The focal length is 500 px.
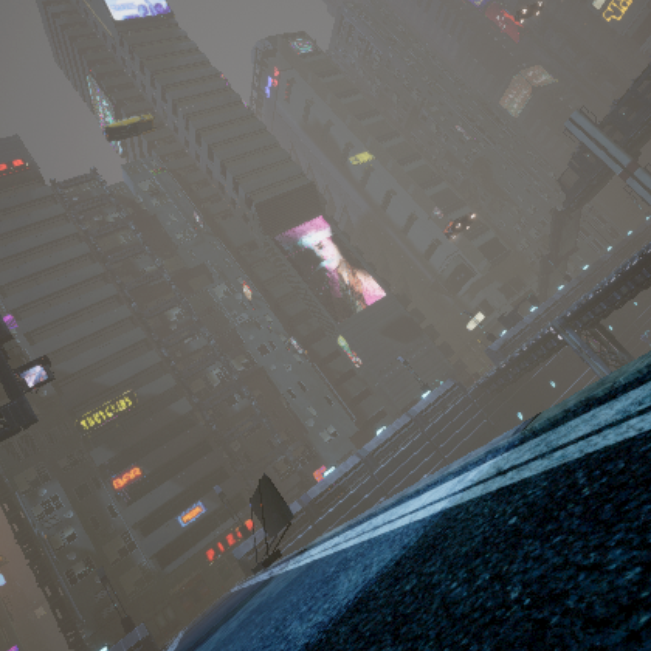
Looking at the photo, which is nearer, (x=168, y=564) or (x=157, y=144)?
(x=168, y=564)

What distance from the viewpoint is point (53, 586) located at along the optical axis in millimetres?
45000

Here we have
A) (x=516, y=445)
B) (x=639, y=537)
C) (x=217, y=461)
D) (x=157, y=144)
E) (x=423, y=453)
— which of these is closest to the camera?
(x=639, y=537)

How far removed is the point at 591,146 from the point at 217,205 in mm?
46706

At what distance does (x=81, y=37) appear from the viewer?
7753cm

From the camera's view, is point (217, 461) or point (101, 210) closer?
point (217, 461)

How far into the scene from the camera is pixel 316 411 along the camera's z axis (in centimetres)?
5584

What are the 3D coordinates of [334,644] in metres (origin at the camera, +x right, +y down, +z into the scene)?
(0.06, 1.58, 2.63)

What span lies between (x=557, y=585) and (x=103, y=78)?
89.7m

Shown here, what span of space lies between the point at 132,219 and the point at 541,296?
54.5 meters

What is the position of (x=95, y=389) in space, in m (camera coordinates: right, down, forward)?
(-21.27, 5.77, 49.57)

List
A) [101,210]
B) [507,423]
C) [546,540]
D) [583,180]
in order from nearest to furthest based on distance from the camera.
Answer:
1. [546,540]
2. [507,423]
3. [583,180]
4. [101,210]

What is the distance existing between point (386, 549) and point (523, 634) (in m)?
2.75

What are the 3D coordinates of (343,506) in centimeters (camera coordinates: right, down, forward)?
(156, 1375, 3956)

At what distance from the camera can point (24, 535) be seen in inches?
1818

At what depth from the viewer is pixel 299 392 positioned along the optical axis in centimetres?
5643

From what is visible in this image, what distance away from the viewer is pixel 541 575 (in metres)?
1.47

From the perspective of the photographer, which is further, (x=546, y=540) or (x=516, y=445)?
(x=516, y=445)

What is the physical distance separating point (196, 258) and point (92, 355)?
1691 centimetres

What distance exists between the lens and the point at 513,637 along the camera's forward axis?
1300 mm

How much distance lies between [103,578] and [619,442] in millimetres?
42578

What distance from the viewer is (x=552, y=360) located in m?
49.8

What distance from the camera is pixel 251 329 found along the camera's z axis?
58759mm
